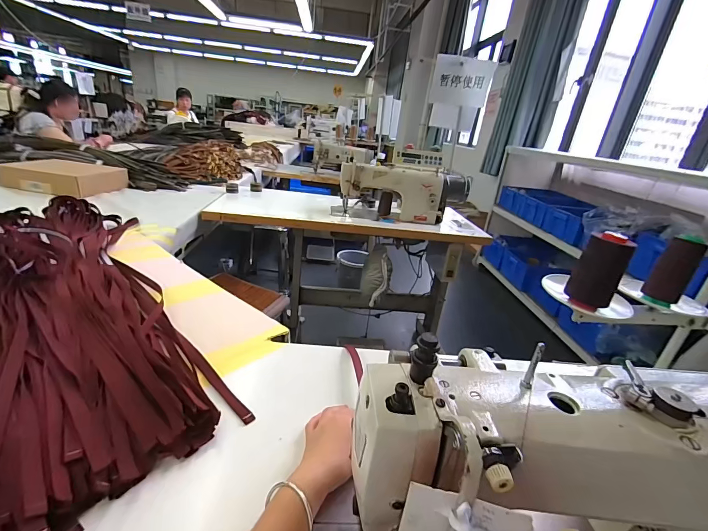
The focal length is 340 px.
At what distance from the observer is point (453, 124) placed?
165.6cm

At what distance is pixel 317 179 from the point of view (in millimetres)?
2382

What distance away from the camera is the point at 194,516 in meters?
0.35

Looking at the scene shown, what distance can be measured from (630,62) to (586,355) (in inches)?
71.84

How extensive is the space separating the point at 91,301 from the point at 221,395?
32.7cm

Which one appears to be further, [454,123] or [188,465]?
[454,123]

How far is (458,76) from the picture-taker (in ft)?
5.07

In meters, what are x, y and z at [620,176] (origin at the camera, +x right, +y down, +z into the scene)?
(1.607, -0.541, 2.070)

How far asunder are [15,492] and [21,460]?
32 millimetres

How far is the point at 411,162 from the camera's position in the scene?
1.53 meters

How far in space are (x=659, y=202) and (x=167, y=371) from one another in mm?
2437

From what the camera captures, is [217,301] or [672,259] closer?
[672,259]

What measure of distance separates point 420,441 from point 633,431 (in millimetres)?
160

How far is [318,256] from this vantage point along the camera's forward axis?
2799 millimetres

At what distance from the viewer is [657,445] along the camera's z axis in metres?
0.25

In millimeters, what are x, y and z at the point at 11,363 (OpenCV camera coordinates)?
(-450, 128, 430)

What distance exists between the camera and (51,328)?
1.712 ft

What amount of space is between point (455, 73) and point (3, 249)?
169.9cm

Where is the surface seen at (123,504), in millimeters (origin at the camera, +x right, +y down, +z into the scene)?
(-243, 250, 351)

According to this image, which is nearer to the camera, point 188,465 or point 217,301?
point 188,465

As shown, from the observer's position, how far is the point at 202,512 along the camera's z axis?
36.0cm

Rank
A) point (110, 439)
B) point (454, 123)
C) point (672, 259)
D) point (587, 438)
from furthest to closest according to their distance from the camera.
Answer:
point (454, 123)
point (672, 259)
point (110, 439)
point (587, 438)

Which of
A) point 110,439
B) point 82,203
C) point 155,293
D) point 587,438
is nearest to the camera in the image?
point 587,438
